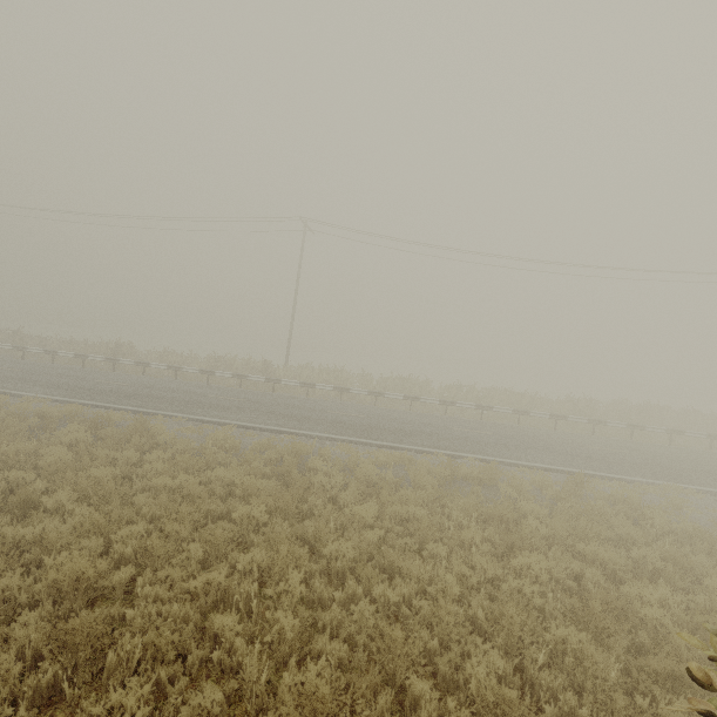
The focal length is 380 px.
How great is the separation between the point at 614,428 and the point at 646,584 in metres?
19.7

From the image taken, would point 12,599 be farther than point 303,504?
No

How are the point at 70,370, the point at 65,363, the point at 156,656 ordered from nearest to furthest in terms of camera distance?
the point at 156,656, the point at 70,370, the point at 65,363

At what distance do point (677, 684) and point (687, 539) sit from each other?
577cm

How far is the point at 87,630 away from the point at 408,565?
443 centimetres

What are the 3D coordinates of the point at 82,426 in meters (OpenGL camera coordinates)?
(-7.91, -1.97, -10.85)

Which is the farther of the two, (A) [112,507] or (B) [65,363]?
(B) [65,363]

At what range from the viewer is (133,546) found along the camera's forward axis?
20.7ft

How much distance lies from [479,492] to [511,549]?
8.67ft

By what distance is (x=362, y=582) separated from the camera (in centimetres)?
600

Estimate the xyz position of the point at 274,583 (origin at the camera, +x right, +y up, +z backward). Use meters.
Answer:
(-1.19, -3.18, -5.31)

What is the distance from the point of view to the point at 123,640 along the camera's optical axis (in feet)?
14.0

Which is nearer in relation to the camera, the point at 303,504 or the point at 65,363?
the point at 303,504

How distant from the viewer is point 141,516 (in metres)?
7.29

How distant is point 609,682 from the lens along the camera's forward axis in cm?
450

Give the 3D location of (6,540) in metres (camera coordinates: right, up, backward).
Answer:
(-5.49, -2.85, -5.91)

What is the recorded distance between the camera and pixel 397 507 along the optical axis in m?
8.36

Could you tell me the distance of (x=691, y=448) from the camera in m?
19.5

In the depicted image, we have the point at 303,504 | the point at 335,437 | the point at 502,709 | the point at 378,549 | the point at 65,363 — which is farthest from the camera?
the point at 65,363

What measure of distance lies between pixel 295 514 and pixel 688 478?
14.7m

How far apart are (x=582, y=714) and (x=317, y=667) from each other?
2.97 metres

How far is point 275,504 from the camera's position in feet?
25.5

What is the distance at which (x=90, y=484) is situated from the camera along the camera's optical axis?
759 cm
